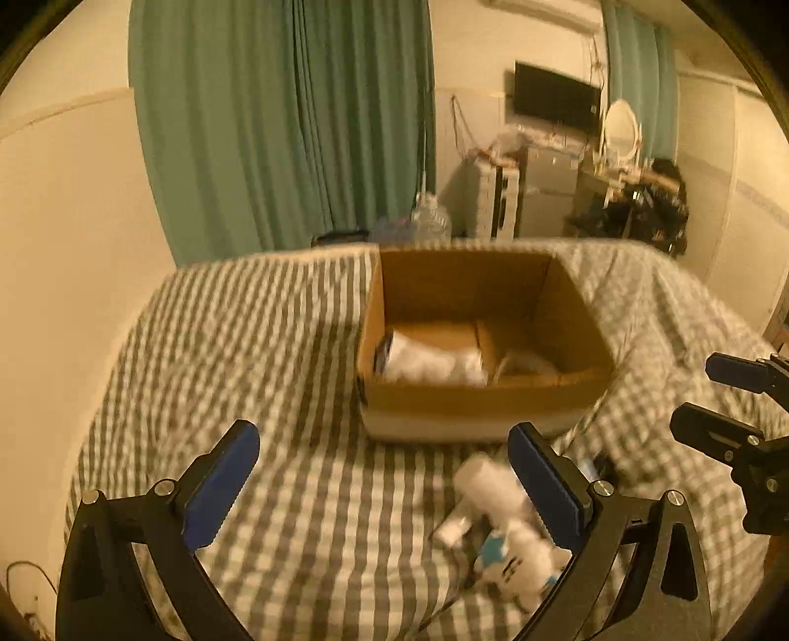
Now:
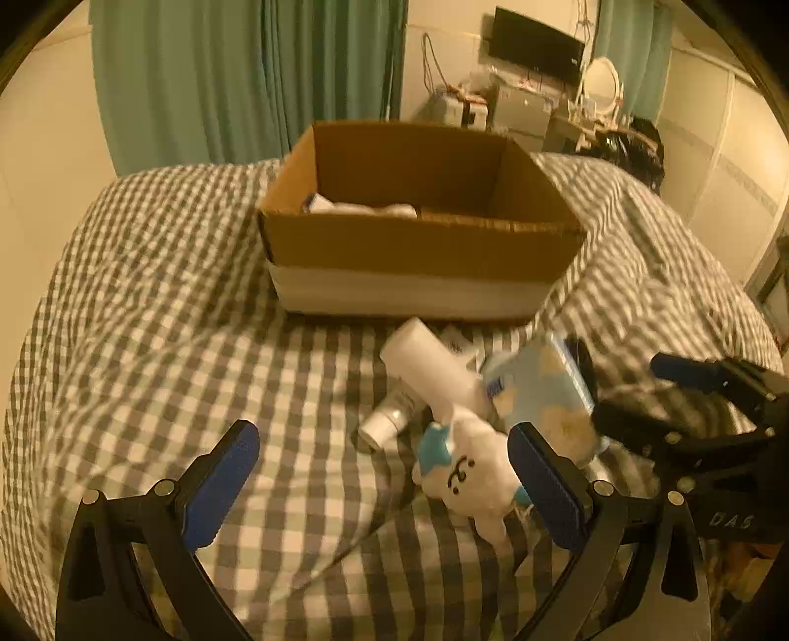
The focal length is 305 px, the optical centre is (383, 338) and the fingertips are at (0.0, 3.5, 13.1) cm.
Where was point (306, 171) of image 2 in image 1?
[377, 308]
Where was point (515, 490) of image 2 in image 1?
[547, 578]
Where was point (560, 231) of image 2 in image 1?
[600, 374]
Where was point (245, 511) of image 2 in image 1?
[360, 601]
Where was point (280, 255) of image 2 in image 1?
[372, 404]
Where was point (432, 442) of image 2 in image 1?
[492, 546]
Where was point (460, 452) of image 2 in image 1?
[512, 554]
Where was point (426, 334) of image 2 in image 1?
[488, 468]
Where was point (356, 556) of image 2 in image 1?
[436, 624]
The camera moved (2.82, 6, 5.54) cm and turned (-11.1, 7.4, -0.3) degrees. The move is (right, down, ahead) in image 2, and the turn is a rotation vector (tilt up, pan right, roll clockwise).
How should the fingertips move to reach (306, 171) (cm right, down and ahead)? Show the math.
Same point in image 1: (377, 308)
Lens distortion: too large to triangulate
Estimated depth ≈ 25.6 cm
Right of the camera ≈ -7.4 cm
Down from the camera ≈ -16.1 cm
From the fingertips = (right, down, depth) − fingertips = (-7.4, -16.1, 25.6) − (0.0, 3.5, 13.1) = (-7.4, -19.6, 12.5) cm
Between the fingers? no
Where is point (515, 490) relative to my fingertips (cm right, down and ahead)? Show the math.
Same point in image 1: (547, 578)
Lens distortion: too large to triangulate
Estimated depth ≈ 12.0 cm
Right of the camera ≈ 6.2 cm
Down from the camera ≈ 7.1 cm
From the fingertips = (right, down, depth) − fingertips = (6.2, 7.1, 12.0) − (0.0, 3.5, 13.1) = (6.2, 3.6, -1.1) cm
Between the fingers? no
